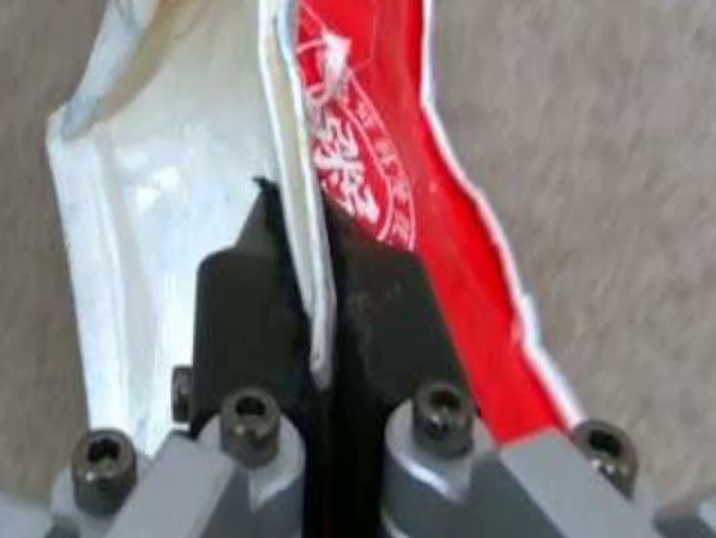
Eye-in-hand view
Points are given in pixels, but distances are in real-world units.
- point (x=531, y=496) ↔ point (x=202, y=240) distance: 8.9 cm
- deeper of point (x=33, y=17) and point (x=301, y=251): Point (x=33, y=17)
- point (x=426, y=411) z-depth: 9.3 cm
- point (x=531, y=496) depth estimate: 7.8 cm
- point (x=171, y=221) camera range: 15.2 cm
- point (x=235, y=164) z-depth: 15.1 cm
